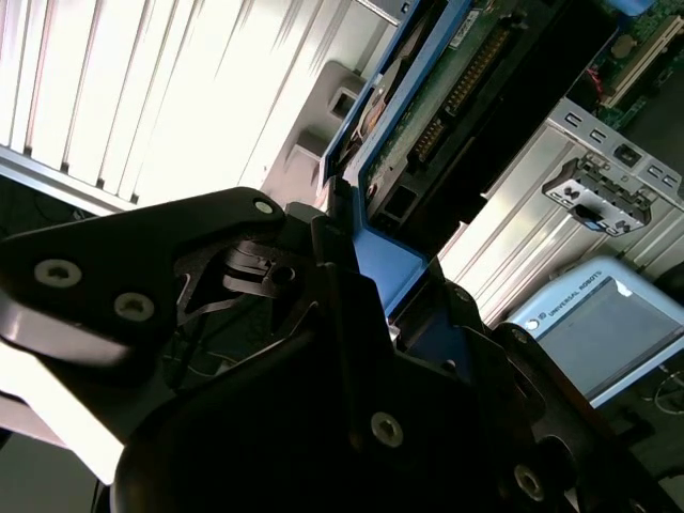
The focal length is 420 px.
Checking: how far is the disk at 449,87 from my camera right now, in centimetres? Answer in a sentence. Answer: Seen from the camera, the disk at 449,87 lies at a depth of 12.5 cm.
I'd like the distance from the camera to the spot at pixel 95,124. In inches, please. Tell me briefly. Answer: The spot at pixel 95,124 sits 17.3 in from the camera.
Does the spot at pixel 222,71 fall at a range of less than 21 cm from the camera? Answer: no
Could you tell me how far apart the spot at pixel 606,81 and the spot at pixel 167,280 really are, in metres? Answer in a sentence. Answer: The direct distance between the spot at pixel 606,81 and the spot at pixel 167,280 works out to 0.464 m.
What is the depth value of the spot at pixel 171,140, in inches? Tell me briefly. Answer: The spot at pixel 171,140 sits 17.7 in from the camera.
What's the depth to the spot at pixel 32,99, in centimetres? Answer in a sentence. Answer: The z-distance from the camera to the spot at pixel 32,99 is 42.7 cm.
